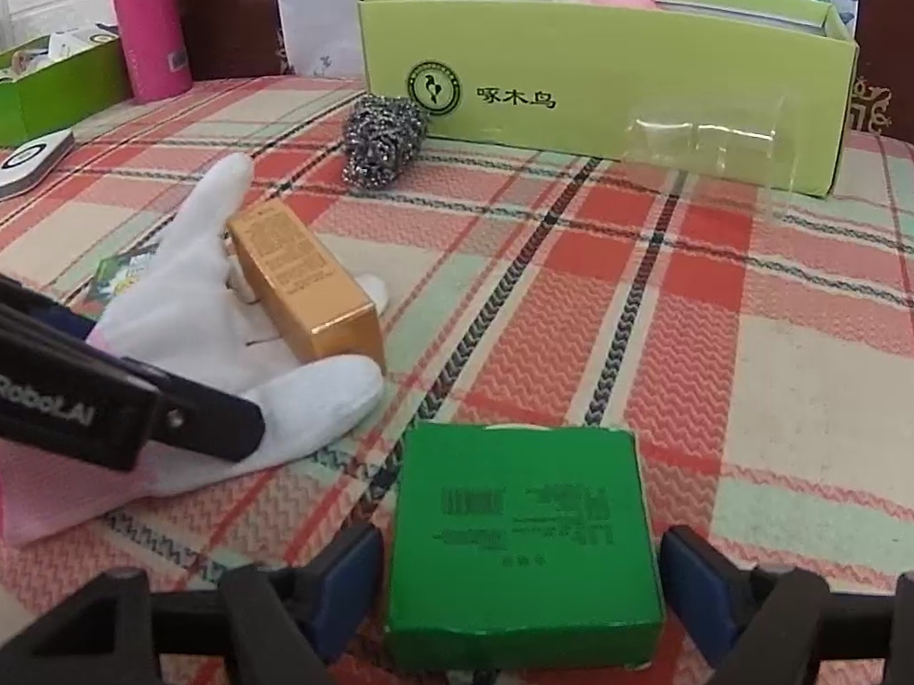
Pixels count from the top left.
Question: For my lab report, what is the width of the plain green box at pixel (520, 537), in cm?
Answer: 5.4

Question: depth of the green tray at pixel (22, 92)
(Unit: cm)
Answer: 44.6

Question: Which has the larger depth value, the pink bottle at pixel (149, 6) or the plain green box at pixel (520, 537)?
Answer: pink bottle

